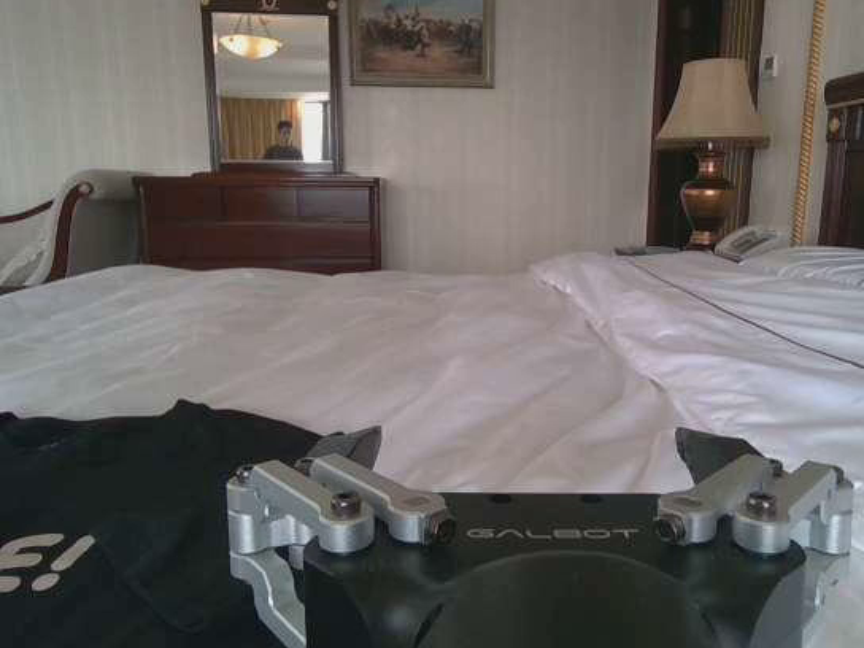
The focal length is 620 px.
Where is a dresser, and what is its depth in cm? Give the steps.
Pixel: (258, 221)
Opposite edges: (141, 213), (380, 221)
Size in pixels = √((380 - 141)² + (221 - 213)²) = 239 px
Physical size ≈ 114.9 cm
Depth = focal length × physical size / size in pixels = 620 × 114.9 / 239 = 298.1 cm
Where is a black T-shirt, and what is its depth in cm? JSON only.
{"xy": [96, 521], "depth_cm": 44.4}
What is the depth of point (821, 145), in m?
2.103
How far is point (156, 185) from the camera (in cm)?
297.8
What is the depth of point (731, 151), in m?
2.596
